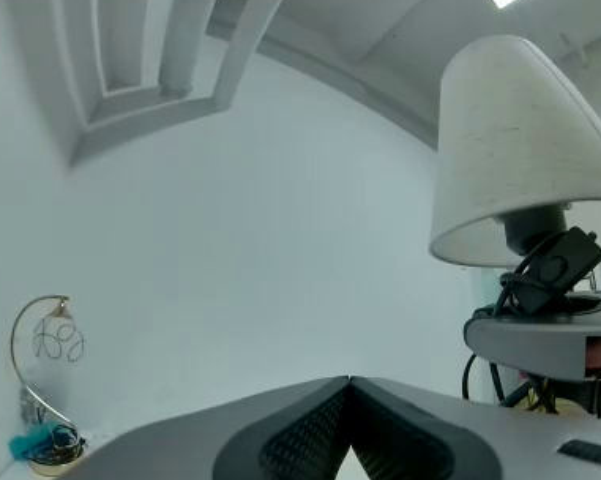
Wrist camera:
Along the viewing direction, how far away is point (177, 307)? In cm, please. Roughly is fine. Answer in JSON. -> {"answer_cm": 74}
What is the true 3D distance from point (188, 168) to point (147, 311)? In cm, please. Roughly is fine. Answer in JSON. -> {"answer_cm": 52}
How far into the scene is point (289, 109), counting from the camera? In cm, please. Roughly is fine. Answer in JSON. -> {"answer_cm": 120}
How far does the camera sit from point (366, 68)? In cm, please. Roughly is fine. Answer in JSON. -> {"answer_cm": 201}
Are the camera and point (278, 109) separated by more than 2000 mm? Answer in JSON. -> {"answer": false}
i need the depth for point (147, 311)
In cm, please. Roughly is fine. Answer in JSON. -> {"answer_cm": 69}
